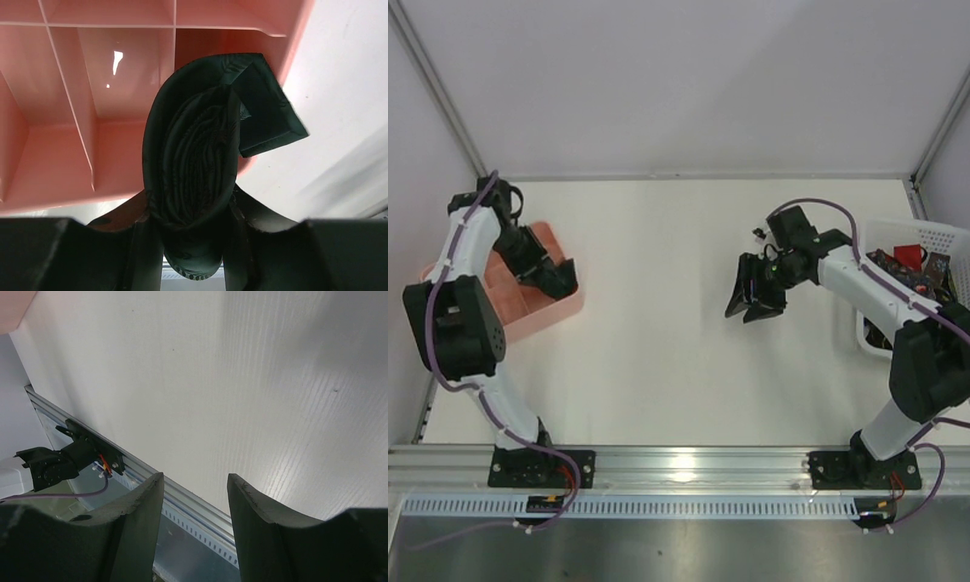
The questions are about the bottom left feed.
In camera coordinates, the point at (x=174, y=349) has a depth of 0.282 meters.
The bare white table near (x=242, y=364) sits 0.240 meters from the camera.
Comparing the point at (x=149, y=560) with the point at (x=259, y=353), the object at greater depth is the point at (x=259, y=353).
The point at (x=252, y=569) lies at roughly 0.088 meters from the camera.
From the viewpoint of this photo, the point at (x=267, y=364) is 0.224 meters away.
